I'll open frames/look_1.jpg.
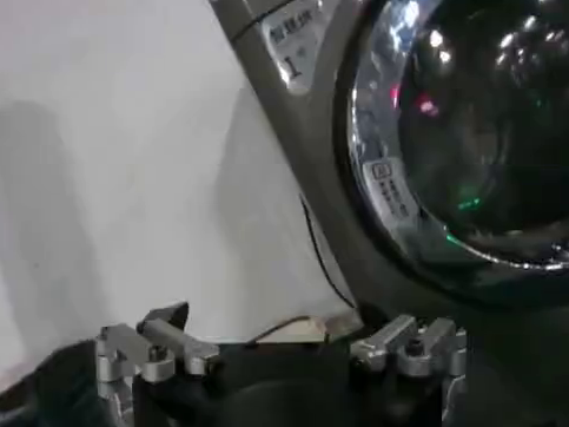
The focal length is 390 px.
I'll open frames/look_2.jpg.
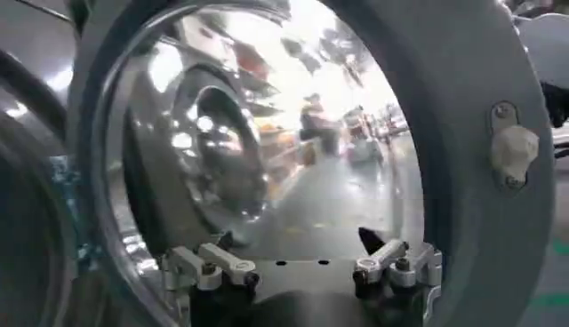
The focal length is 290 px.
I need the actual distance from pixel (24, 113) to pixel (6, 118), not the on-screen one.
2.3cm.
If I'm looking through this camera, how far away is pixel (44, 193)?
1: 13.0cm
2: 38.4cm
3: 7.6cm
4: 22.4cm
2
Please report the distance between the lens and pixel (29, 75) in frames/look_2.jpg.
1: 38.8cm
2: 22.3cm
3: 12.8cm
1
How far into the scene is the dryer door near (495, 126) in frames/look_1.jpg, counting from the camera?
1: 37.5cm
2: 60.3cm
2
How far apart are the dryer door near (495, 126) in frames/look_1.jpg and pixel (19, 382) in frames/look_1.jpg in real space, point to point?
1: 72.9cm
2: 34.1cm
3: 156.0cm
3
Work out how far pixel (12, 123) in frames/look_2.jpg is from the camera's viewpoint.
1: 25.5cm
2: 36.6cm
2
